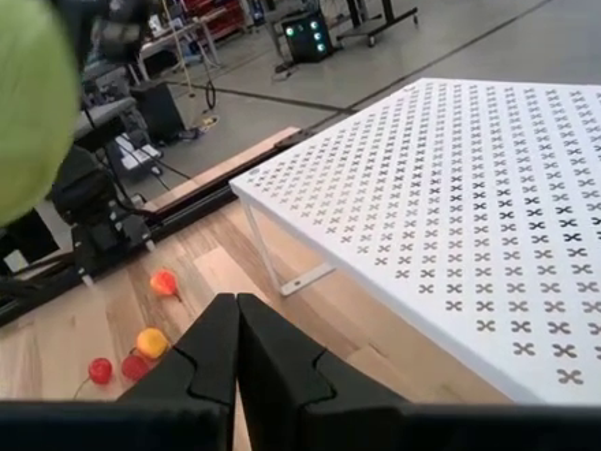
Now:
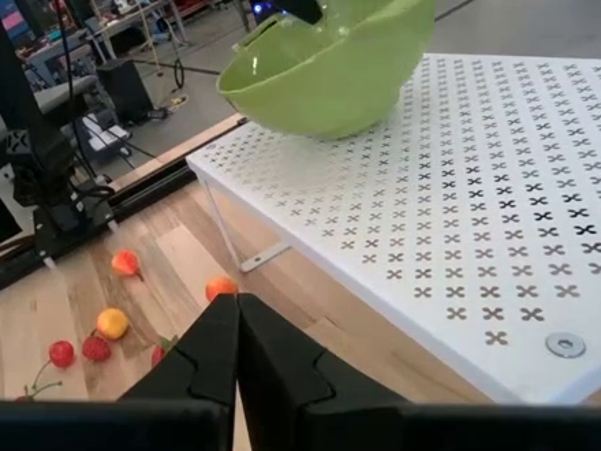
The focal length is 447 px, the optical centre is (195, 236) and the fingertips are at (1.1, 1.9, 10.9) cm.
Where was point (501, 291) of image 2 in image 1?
[530, 306]
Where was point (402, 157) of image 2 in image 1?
[434, 180]
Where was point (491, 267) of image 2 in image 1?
[519, 283]
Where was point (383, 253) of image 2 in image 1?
[415, 269]
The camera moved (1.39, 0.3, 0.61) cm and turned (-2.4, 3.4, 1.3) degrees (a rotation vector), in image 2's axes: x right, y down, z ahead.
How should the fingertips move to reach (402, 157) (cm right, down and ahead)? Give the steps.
In image 1: (434, 180)
Lens distortion: small
Without the rotation = (434, 180) rotated by (2.4, -3.4, -1.3) degrees = (401, 158)
Shift in x = 401 − 402 = -1 px, too small to triangulate
Estimated depth ≈ 26.6 cm
Right of the camera = (x − centre x) × depth / focal length = (402 − 195) × 26.6 / 447 = 12.3 cm
Down from the camera = (y − centre y) × depth / focal length = (157 − 236) × 26.6 / 447 = -4.7 cm
From the fingertips = (right, down, depth) − fingertips = (12.3, -4.7, 26.6) − (1.1, 1.9, 10.9) = (11.2, -6.6, 15.7) cm
If I closed now, would that point be between the fingertips? no
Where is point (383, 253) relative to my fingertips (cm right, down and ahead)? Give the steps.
In image 1: (415, 269)
Lens distortion: small
Without the rotation = (415, 269) rotated by (2.4, -3.4, -1.3) degrees = (383, 245)
Shift in y = 245 − 253 = -8 px, too small to triangulate
Estimated depth ≈ 20.6 cm
Right of the camera = (x − centre x) × depth / focal length = (383 − 195) × 20.6 / 447 = 8.7 cm
Down from the camera = (y − centre y) × depth / focal length = (253 − 236) × 20.6 / 447 = 0.8 cm
From the fingertips = (right, down, depth) − fingertips = (8.7, 0.8, 20.6) − (1.1, 1.9, 10.9) = (7.6, -1.1, 9.7) cm
If I closed now, would that point be between the fingertips? no
